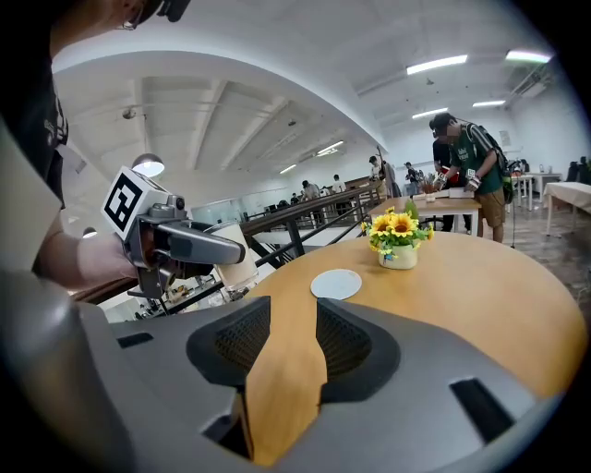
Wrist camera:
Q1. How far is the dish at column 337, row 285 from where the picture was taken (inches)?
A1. 15.5 in, roughly.

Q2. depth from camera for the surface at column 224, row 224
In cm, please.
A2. I'd estimate 16.1 cm.

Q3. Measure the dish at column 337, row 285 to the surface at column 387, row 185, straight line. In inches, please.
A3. Around 105.6 in.

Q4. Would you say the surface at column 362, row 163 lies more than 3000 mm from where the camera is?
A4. yes

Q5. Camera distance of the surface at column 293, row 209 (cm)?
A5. 93.9 cm.

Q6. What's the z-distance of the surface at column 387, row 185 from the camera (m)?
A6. Depth: 2.267 m.

